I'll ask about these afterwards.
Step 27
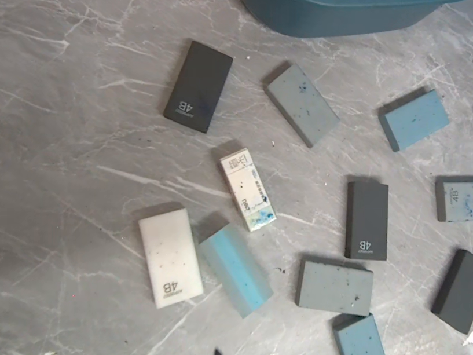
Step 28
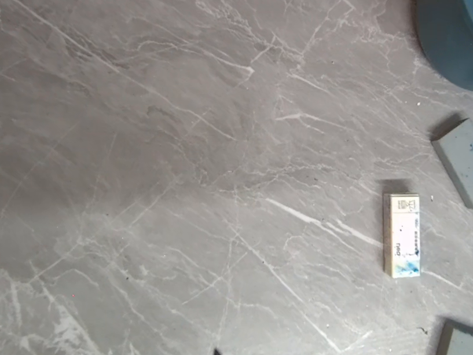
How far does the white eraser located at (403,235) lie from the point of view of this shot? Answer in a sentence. Measured from the camera, the white eraser located at (403,235) is 200 millimeters away.
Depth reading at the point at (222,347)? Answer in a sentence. The scene depth at the point at (222,347) is 210 millimeters.
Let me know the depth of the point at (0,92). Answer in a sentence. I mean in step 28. The distance from the camera to the point at (0,92) is 213 millimeters.
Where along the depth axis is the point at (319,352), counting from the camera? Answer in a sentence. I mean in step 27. Seen from the camera, the point at (319,352) lies at a depth of 229 millimeters.
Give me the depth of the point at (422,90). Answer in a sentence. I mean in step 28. The depth of the point at (422,90) is 213 millimeters.
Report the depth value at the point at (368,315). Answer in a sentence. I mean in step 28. From the lens, the point at (368,315) is about 211 millimeters away.
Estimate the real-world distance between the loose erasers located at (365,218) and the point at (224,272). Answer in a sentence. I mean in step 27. The vector from the loose erasers located at (365,218) to the point at (224,272) has a length of 89 millimeters.
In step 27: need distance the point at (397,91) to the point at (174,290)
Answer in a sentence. Going straight from the point at (397,91) to the point at (174,290) covers 183 millimeters.
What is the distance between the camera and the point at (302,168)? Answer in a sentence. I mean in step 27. The distance from the camera to the point at (302,168) is 239 millimeters.
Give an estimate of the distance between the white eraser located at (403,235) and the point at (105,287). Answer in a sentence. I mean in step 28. The vector from the white eraser located at (403,235) to the point at (105,287) has a length of 154 millimeters.
